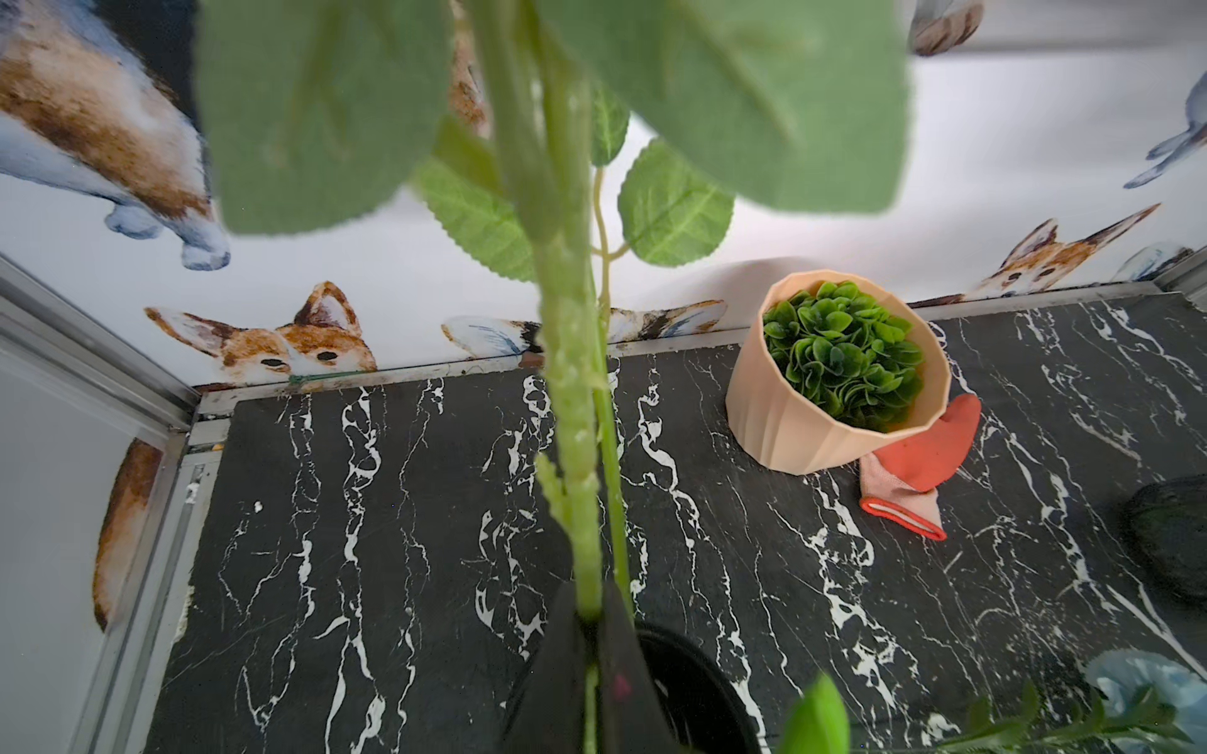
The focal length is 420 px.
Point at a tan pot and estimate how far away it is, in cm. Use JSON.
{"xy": [786, 430], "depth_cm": 30.6}
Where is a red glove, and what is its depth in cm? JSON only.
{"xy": [903, 472], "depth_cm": 36.9}
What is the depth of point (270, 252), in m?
0.292
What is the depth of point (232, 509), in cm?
33.5
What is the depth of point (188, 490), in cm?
35.3
